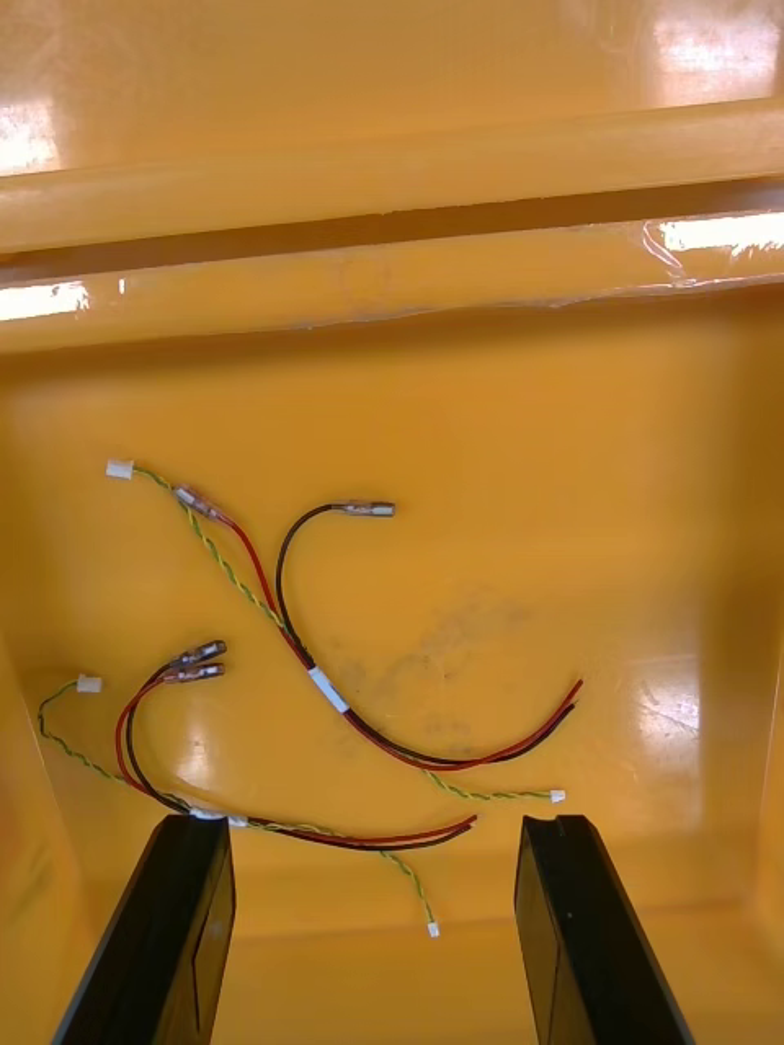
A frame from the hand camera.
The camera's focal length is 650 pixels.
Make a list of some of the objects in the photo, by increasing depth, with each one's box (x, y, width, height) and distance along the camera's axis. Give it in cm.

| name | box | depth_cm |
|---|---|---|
| yellow plastic bin | [0, 0, 784, 1045] | 14.5 |
| red black wire harness | [114, 640, 363, 212] | 24.6 |

